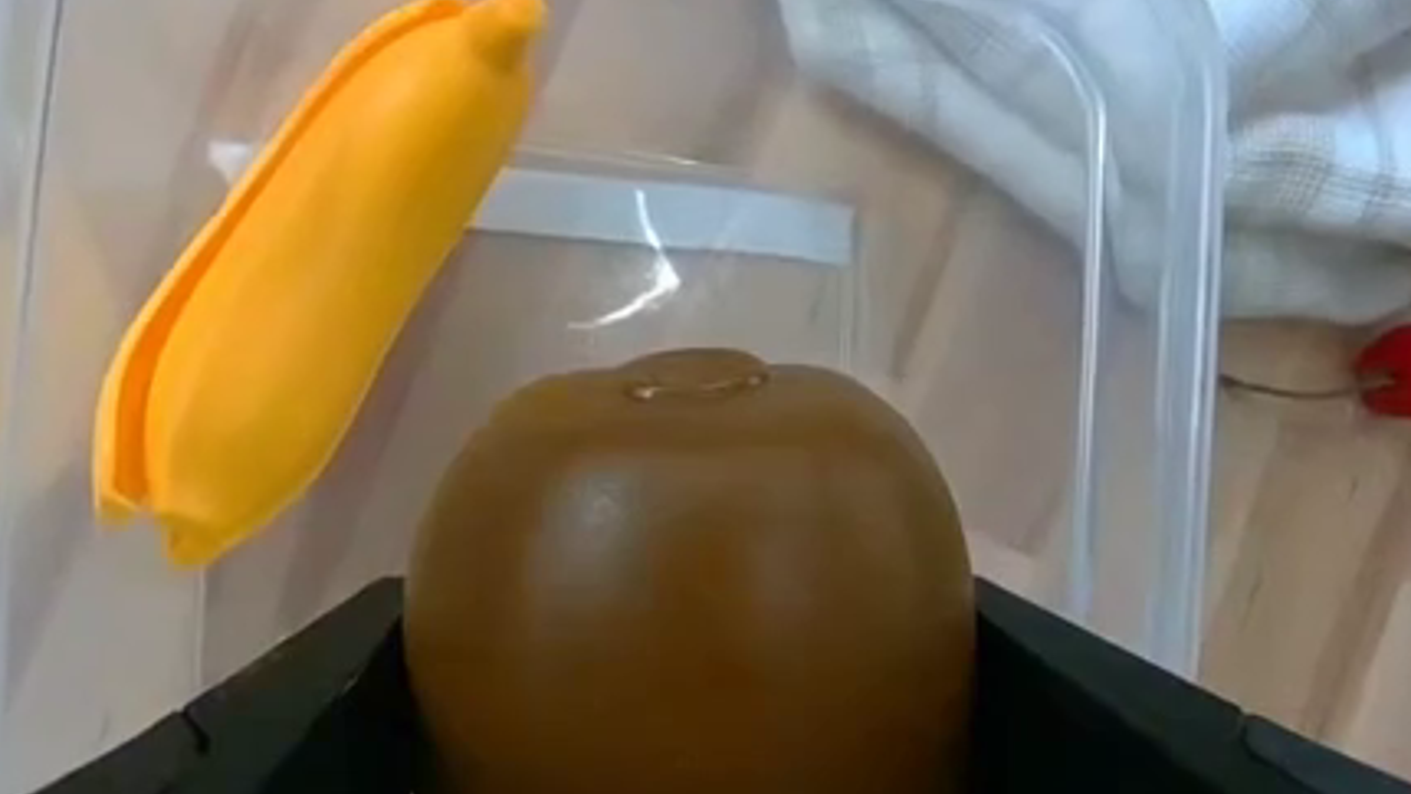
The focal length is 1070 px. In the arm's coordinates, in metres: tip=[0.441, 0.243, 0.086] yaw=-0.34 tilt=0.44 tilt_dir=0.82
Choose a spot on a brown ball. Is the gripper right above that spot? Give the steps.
Brown ball: at (694, 585)
Where the gripper would land: (699, 634)
Gap right in the image ≈ -0.009 m
Gap up in the image ≈ 0.007 m
Image right, in the arm's axes = (cos(yaw), sin(yaw)) = (cos(-0.34), sin(-0.34)) = (0.943, -0.333)
Image up, in the arm's axes = (-sin(yaw), cos(yaw)) = (0.333, 0.943)
Move = gap right × image right + gap up × image up = -0.009 × (0.943, -0.333) + 0.007 × (0.333, 0.943) = (-0.006, 0.010) m
New position = tip + move = (0.441, 0.243) + (-0.006, 0.010) = (0.435, 0.253) m
Length of the move = √((-0.006)² + 0.010²) = 0.012 m
Lined up (within 0.02 m)? 0.012 < 0.02, so yes
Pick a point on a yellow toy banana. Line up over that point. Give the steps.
Yellow toy banana: at (270, 323)
Where the gripper would land: (699, 634)
Gap right in the image ≈ -0.050 m
Gap up in the image ≈ 0.040 m
Image right, in the arm's axes = (cos(yaw), sin(yaw)) = (cos(-0.34), sin(-0.34)) = (0.943, -0.333)
Image up, in the arm's axes = (-sin(yaw), cos(yaw)) = (0.333, 0.943)
Move = gap right × image right + gap up × image up = -0.050 × (0.943, -0.333) + 0.040 × (0.333, 0.943) = (-0.034, 0.054) m
New position = tip + move = (0.441, 0.243) + (-0.034, 0.054) = (0.407, 0.297) m
Length of the move = √((-0.034)² + 0.054²) = 0.064 m
Lined up before the move (within 0.02 m)? 0.064 ≥ 0.02, so no
